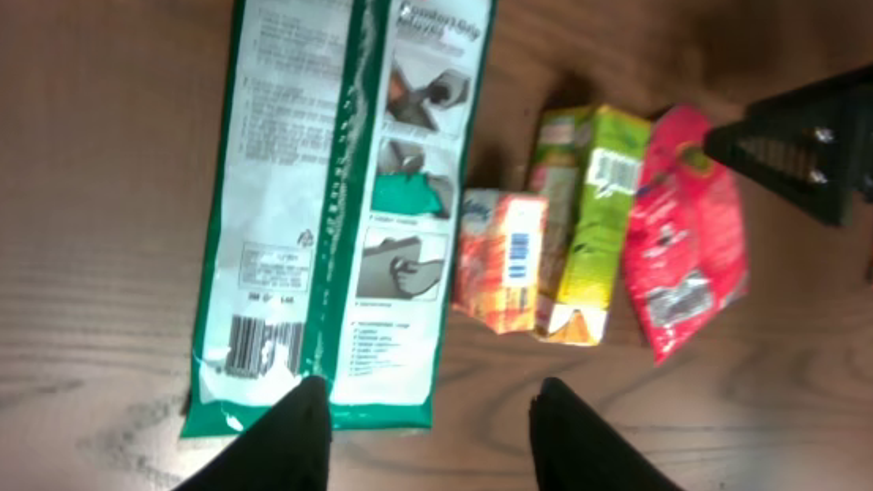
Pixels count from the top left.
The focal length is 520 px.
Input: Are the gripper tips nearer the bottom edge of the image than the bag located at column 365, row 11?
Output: Yes.
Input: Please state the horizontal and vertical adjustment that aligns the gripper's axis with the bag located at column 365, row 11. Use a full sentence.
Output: Pointing the fingers straight at the bag located at column 365, row 11 calls for a shift of 1.2 inches to the left and 2.1 inches up.
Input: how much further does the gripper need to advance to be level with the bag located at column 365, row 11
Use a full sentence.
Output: For the fingertips to be even with the bag located at column 365, row 11, the arm must advance 8.5 inches.
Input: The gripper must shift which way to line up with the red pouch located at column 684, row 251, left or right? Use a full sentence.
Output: The lateral correction needed for the red pouch located at column 684, row 251 is to the right.
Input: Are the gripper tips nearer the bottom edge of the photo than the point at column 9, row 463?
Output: No.
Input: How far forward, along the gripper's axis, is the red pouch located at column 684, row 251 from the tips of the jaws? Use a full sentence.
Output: Measured along the approach axis, the fingertips are short of the red pouch located at column 684, row 251 by 9.8 inches.
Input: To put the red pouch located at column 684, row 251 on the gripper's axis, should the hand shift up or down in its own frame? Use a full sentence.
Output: To aim directly at the red pouch located at column 684, row 251, the end effector must shift, in its own frame, down.
